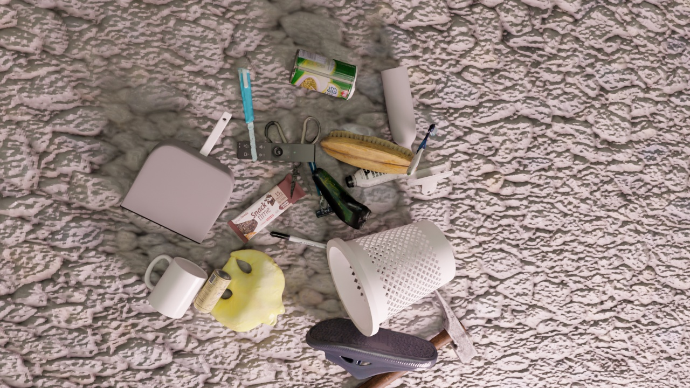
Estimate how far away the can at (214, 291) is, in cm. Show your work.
Edges: (226, 271), (198, 311)
True size across the line of sight ≈ 9.1 cm
Size in pixels = √((226 − 198)² + (311 − 271)²) = 49 px
Focal length ≈ 490 px
Depth = focal length × true size / size in pixels = 490 × 9.1 / 49 = 91.0 cm
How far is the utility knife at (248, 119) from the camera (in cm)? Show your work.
Edges: (243, 68), (254, 161)
True size across the line of sight ≈ 17.8 cm
Size in pixels = √((254 − 243)² + (161 − 68)²) = 94 px
Depth = focal length × true size / size in pixels = 490 × 17.8 / 94 = 92.8 cm
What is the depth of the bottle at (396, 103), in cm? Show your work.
Edges: (397, 67), (411, 151)
True size across the line of sight ≈ 17.1 cm
Size in pixels = √((411 − 397)² + (151 − 67)²) = 85 px
Depth = focal length × true size / size in pixels = 490 × 17.1 / 85 = 98.6 cm
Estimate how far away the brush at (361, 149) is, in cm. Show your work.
Edges: (320, 141), (410, 162)
True size across the line of sight ≈ 18.1 cm
Size in pixels = √((410 − 320)² + (162 − 141)²) = 92 px
Depth = focal length × true size / size in pixels = 490 × 18.1 / 92 = 96.4 cm
